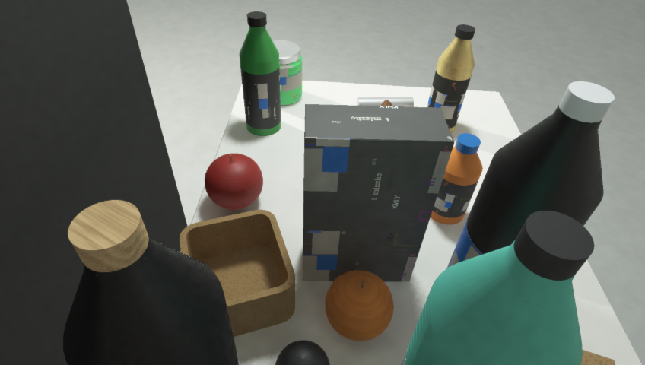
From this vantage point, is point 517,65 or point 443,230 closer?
point 443,230

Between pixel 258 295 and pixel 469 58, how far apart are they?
20.26 inches

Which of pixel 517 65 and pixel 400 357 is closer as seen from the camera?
pixel 400 357

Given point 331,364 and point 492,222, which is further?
point 331,364

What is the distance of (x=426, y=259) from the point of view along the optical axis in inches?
22.27

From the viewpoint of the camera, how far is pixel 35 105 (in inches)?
22.91

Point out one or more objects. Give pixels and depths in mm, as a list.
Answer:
- bottle [453, 75]: 697 mm
- box [370, 187]: 421 mm

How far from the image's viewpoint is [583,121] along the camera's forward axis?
0.293 meters

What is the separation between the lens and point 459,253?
418 millimetres

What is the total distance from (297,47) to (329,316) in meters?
0.532

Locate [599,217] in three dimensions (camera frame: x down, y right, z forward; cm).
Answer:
(13.2, 105.9, 158.2)

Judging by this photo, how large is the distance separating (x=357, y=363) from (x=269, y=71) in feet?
1.493

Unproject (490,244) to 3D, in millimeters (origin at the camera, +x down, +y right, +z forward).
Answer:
(55, 149, 369)

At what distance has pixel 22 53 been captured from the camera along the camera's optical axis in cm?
55.2

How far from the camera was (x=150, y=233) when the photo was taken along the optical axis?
1.001m

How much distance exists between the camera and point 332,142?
381 millimetres

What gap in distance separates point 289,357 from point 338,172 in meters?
0.188

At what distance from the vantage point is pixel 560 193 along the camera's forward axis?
12.26 inches
